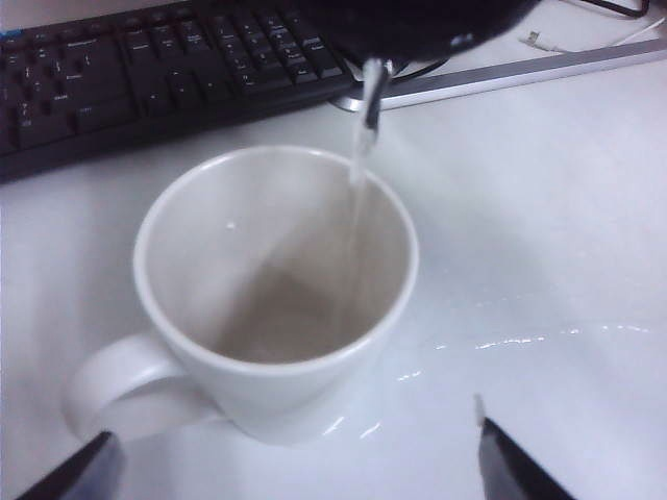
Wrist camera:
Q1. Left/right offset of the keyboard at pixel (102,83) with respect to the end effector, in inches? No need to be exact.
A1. Left by 6 inches

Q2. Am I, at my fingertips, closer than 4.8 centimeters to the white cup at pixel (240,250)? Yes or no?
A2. No

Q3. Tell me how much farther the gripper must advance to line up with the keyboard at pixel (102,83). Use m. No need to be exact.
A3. About 0.27 meters

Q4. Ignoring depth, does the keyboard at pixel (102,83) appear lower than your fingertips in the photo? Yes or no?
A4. No

